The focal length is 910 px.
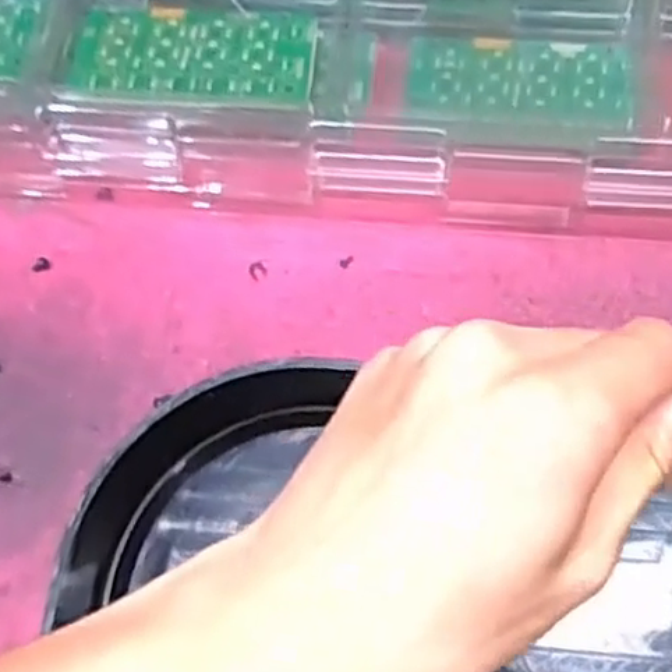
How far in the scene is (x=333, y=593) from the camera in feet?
0.659

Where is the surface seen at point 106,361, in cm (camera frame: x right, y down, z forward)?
(-8.4, 0.9, 34.0)

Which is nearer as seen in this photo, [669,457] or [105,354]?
[669,457]

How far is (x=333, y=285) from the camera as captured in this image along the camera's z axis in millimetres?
343

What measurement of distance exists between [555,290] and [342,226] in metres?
0.085

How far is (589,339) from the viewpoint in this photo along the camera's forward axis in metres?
0.210

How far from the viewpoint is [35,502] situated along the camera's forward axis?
1.059 feet

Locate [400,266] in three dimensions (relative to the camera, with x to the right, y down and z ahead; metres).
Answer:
(0.025, -0.026, 0.345)

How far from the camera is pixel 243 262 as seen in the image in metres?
0.348

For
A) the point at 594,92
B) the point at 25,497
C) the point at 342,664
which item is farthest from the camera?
the point at 594,92

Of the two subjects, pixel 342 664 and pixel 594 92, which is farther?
pixel 594 92

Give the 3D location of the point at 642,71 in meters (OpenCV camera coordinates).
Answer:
(0.121, -0.105, 0.351)

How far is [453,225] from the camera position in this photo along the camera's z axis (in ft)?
1.143

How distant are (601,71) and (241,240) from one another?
0.524 ft

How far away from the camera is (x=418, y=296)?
34.0 cm

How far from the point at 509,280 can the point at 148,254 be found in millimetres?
138

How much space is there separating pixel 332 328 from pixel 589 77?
0.479ft

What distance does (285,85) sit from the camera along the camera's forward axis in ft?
1.146

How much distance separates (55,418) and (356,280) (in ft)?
0.393

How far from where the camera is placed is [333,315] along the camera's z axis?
1.115 ft

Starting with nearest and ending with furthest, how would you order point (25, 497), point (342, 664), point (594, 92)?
point (342, 664) → point (25, 497) → point (594, 92)

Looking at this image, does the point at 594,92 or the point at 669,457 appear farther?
the point at 594,92
